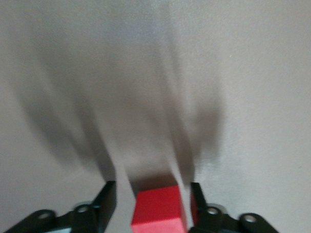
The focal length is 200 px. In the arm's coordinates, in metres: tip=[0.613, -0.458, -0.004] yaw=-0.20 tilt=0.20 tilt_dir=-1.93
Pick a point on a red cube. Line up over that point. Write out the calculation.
Red cube: pixel (159, 213)
Spot straight below the gripper: (153, 200)
Error right in the picture ≈ 0.008 m
Error up in the picture ≈ 0.014 m, ignoring height (the point only appears below the landing spot because of the viewpoint)
Picture right, in the arm's axes = (cos(yaw), sin(yaw)) = (cos(-0.20), sin(-0.20)) = (0.980, -0.199)
Picture up, in the arm's axes = (-sin(yaw), cos(yaw)) = (0.199, 0.980)
Move = error right × picture right + error up × picture up = 0.008 × (0.980, -0.199) + 0.014 × (0.199, 0.980) = (0.011, 0.012) m
New position = tip + move = (0.613, -0.458) + (0.011, 0.012) = (0.624, -0.446) m
Length of the move = √(0.011² + 0.012²) = 0.016 m
Lined up before moving (within 0.02 m)? 0.016 < 0.02, so yes
